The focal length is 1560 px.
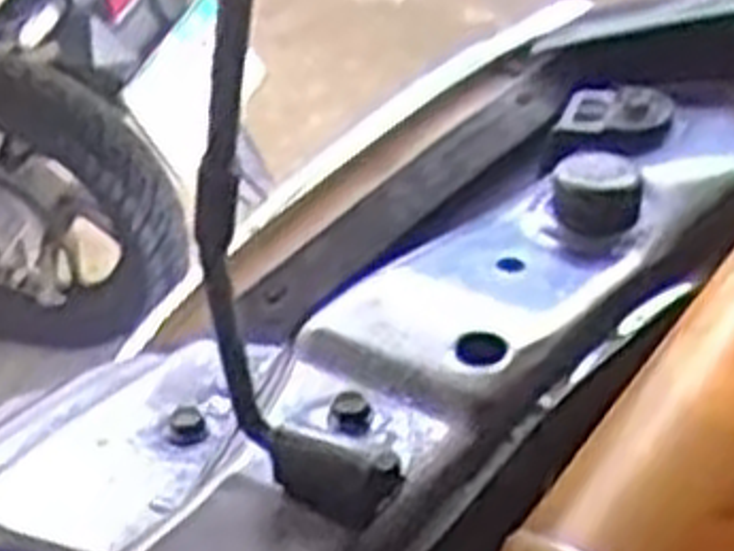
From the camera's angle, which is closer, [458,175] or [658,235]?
[658,235]

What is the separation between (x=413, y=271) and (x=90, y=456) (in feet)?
0.41

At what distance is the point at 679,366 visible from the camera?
1.453 feet

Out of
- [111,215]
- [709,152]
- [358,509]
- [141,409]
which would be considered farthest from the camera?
[111,215]

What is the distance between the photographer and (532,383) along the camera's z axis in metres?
0.47

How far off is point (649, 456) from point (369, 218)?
184mm

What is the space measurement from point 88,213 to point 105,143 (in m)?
0.15

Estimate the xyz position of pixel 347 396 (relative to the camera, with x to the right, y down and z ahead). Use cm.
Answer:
(-0.5, 3.5, 44.7)

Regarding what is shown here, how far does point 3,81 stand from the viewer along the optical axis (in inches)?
79.38

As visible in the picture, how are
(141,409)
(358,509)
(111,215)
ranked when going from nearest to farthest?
1. (358,509)
2. (141,409)
3. (111,215)

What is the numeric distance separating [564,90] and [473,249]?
105 mm

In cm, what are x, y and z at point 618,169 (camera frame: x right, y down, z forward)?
(8.3, -3.5, 50.8)

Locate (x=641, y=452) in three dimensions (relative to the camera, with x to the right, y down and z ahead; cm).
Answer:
(7.5, 4.8, 42.2)

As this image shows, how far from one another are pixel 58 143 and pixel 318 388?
5.306 feet

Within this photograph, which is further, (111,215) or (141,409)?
(111,215)

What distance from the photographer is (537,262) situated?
0.50m

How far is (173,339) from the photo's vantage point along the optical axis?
0.55 meters

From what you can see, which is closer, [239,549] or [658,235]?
[239,549]

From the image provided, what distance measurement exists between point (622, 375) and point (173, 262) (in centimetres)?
152.7

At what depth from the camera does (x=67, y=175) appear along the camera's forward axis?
6.750 feet

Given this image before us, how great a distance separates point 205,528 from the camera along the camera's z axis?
16.79 inches

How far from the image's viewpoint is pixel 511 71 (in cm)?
60.6

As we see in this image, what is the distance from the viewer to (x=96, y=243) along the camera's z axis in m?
2.12
